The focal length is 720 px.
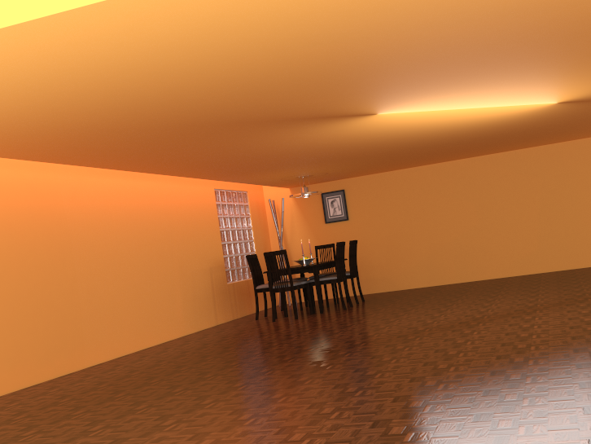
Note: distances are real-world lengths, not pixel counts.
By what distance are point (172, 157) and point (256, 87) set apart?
2.36 meters

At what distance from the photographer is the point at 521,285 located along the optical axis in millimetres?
8233

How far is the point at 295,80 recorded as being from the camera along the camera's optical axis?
161 inches

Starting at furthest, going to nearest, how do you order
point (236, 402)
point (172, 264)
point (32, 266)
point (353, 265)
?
point (353, 265) > point (172, 264) > point (32, 266) > point (236, 402)

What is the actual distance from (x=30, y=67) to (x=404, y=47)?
1793 millimetres

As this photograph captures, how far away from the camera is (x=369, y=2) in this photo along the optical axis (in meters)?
2.93

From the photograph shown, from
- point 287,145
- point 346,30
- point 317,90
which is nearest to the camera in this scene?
point 346,30

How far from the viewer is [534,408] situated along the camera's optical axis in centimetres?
282

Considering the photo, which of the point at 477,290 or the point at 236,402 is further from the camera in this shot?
the point at 477,290

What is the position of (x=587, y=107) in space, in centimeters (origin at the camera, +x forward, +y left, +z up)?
(663, -274, 108)

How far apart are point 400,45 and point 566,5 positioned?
31.9 inches

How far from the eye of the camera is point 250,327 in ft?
26.5

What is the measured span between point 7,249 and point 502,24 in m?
4.19

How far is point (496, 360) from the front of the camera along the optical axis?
394cm

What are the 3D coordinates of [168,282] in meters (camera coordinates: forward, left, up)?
(8.03, 1.39, -0.66)

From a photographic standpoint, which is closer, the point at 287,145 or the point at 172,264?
the point at 287,145

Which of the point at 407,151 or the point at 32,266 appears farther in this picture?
the point at 407,151

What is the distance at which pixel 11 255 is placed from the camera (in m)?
5.86

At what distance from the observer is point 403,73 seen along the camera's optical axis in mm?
4281

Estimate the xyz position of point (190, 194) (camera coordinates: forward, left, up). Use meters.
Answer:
(8.81, 1.26, 0.33)

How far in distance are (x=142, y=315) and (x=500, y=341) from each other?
13.4 ft

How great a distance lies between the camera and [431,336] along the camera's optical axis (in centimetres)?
526

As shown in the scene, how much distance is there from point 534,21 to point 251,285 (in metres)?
7.05
